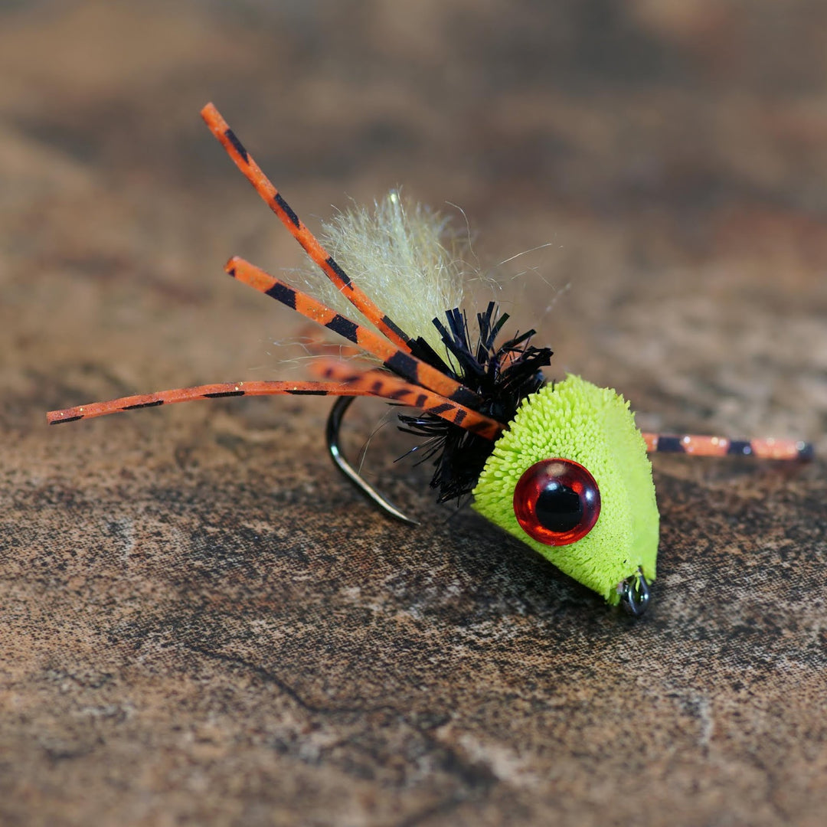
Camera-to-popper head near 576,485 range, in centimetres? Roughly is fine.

8 cm

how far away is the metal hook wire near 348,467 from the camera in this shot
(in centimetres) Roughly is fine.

10 cm

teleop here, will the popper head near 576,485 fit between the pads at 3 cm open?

Yes

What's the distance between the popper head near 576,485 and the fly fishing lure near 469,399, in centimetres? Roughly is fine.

1 cm

